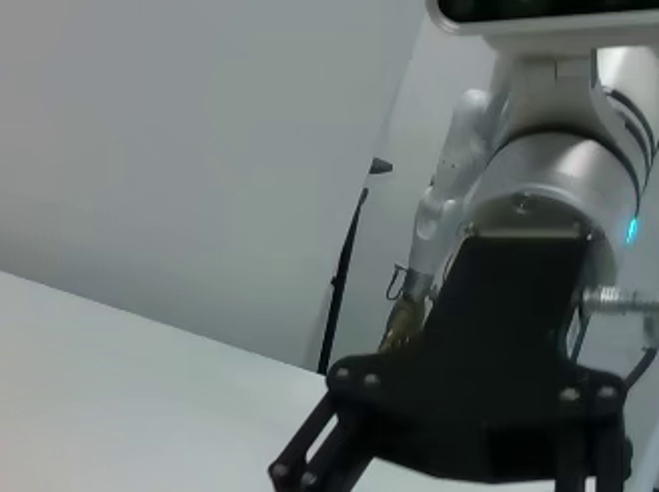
Along the viewing direction, how far away is point (85,379)? Roughly is fine. Spell it out. Answer: Sixty-six centimetres.
Checking: how far is point (379,235) from point (375,215)? Roughly is fine. Spell it out. Answer: Four centimetres.
What's the camera's distance to point (305,181)? Roughly is fine. Spell it out. Answer: Eighty-two centimetres.
Depth reading at point (379,235)? Roughly is fine. Spell it out. Answer: Two hundred sixty-five centimetres.
From the camera, how far is point (441,223)? Roughly is fine. Spell it out. Answer: Two hundred twenty-eight centimetres.
What depth would a depth sensor at the camera report for point (375,215)? Roughly is fine. Spell it out. Answer: Two hundred sixty-four centimetres.
Is point (109,153) farther from the camera than point (647,407)? Write 1 for yes and 0 for no. Answer: 0
Distance between point (647,407) and point (109,153) please
Roughly is fine. Spell it out. Answer: One hundred thirty-nine centimetres.
